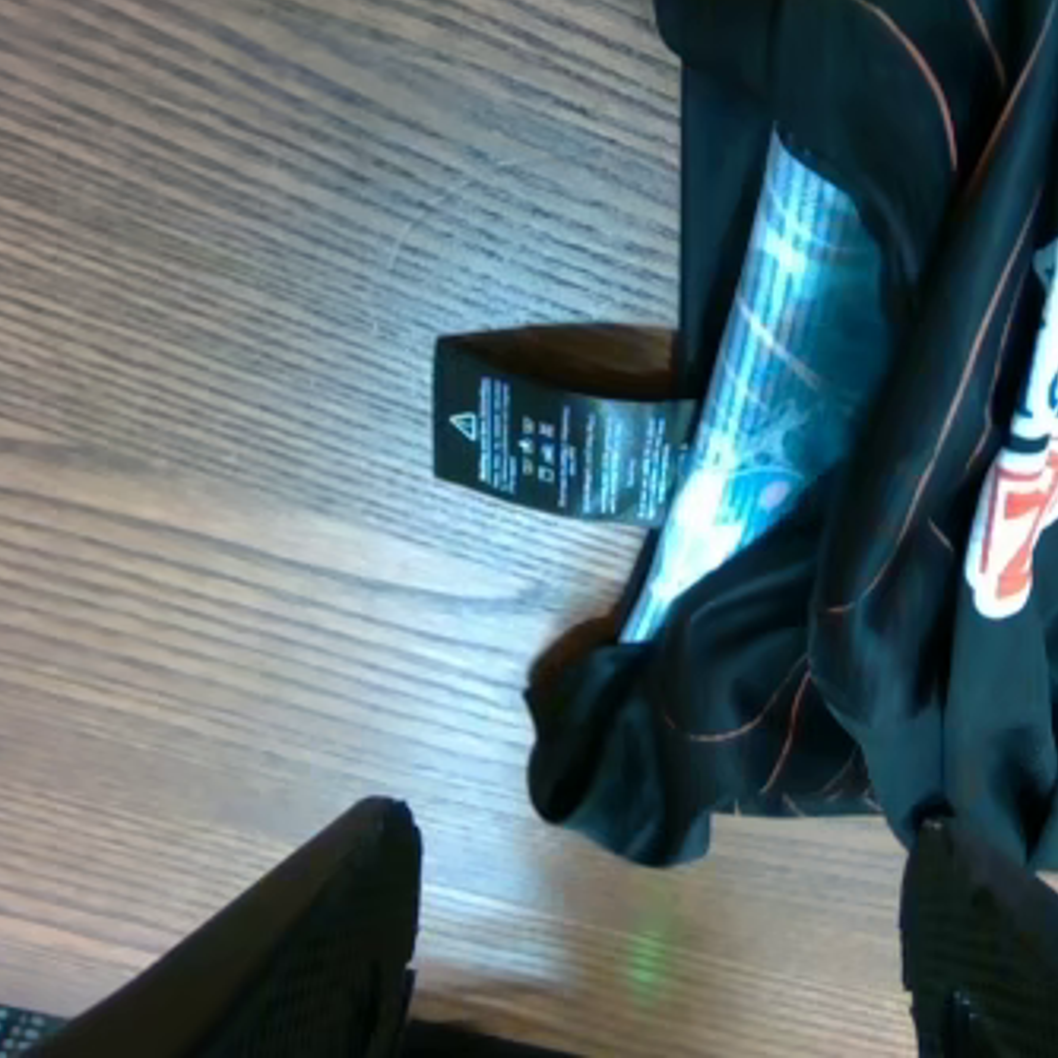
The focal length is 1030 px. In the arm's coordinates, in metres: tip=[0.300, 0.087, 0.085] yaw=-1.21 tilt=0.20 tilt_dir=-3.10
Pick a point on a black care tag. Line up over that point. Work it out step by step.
Black care tag: pixel (578, 454)
Where the gripper would land: (701, 371)
Error right in the picture ≈ -0.021 m
Error up in the picture ≈ -0.019 m
Picture right, in the arm's axes = (cos(yaw), sin(yaw)) = (cos(-1.21), sin(-1.21)) = (0.353, -0.936)
Picture up, in the arm's axes = (-sin(yaw), cos(yaw)) = (0.936, 0.353)
Move = error right × picture right + error up × picture up = -0.021 × (0.353, -0.936) + (-0.019) × (0.936, 0.353) = (-0.025, 0.013) m
Goal = tip + move = (0.300, 0.087) + (-0.025, 0.013) = (0.275, 0.100) m
Length of the move = √((-0.025)² + 0.013²) = 0.028 m
Lined up to begin with (within 0.02 m)? 0.028 ≥ 0.02, so no
